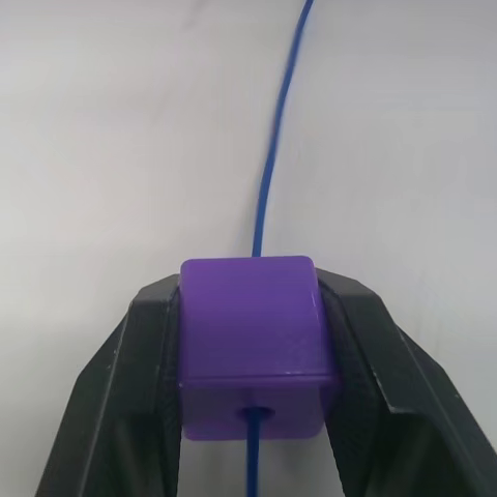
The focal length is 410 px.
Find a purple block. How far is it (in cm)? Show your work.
Pixel: (258, 346)
Edges: (256, 258), (259, 406)
Apparent span = √((259 − 256)² + (406 − 258)²) = 148 px
True span ≈ 2.9 cm
Depth = focal length × true span / apparent span = 410 × 2.9 / 148 = 8.0 cm
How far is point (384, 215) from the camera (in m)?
0.115
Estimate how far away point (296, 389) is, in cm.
7.1
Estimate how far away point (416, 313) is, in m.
0.103
